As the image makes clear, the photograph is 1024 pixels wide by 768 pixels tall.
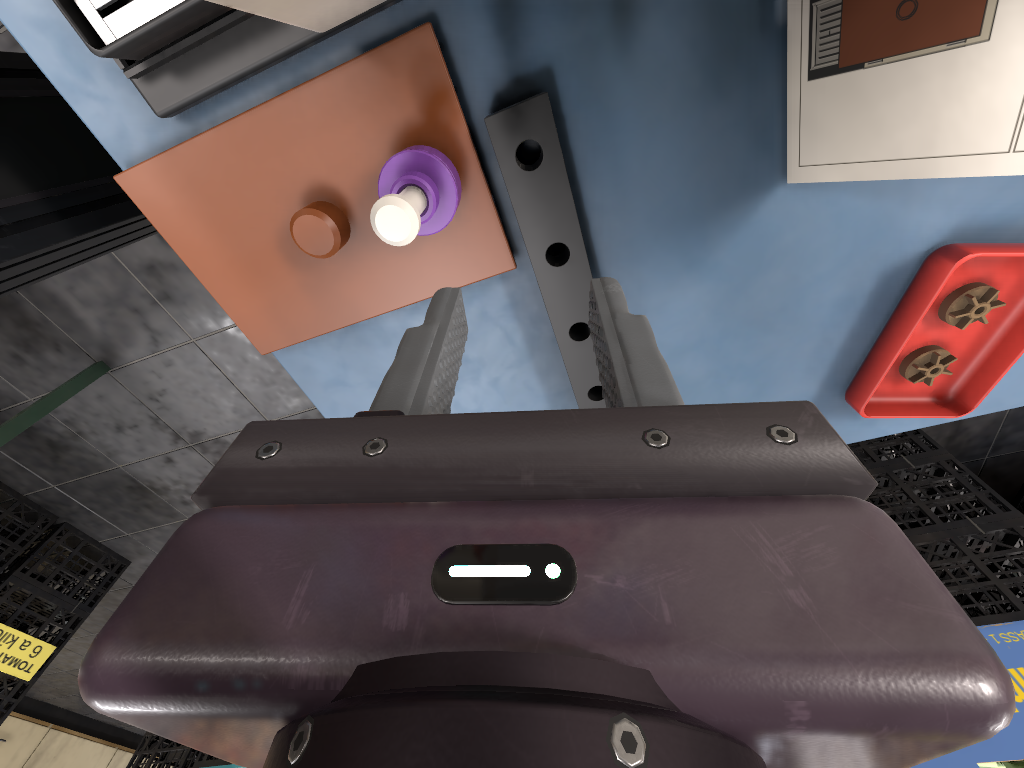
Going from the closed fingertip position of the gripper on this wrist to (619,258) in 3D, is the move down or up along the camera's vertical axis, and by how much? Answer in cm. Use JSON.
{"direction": "up", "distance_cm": 5.8}

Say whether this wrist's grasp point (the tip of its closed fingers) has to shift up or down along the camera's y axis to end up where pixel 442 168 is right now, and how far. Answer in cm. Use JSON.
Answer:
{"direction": "up", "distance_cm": 8.7}

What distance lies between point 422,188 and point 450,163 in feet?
0.115

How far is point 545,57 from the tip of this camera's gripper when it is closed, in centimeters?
16.1

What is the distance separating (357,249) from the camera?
0.273 metres

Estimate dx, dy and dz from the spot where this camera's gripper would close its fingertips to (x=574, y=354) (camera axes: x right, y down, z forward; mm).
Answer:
(42, 9, 148)

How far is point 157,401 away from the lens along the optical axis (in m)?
1.312

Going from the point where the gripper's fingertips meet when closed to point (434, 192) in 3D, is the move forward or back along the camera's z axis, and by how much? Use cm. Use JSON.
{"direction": "forward", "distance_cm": 5.8}

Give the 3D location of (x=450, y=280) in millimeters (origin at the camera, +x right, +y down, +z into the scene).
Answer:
(-43, -72, 285)

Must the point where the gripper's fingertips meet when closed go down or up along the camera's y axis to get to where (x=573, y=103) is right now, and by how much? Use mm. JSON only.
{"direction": "up", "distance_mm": 131}

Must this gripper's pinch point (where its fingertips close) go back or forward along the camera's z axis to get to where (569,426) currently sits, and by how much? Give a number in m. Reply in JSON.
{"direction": "back", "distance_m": 0.086}

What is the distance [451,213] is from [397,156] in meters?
0.039

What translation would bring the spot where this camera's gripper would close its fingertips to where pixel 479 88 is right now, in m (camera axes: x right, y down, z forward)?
(-0.024, -0.137, 0.070)

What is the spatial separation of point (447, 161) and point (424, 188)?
0.032 metres

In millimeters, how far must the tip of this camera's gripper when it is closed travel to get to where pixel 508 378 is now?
191

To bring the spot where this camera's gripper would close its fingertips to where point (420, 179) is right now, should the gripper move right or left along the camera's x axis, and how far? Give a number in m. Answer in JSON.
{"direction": "left", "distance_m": 0.054}

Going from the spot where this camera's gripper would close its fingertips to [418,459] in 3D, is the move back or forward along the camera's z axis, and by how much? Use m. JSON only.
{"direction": "back", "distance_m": 0.089}

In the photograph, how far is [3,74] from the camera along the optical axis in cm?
38.0

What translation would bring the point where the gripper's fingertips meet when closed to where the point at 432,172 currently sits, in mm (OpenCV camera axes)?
(-49, -85, 63)

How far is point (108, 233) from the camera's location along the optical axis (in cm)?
42.6
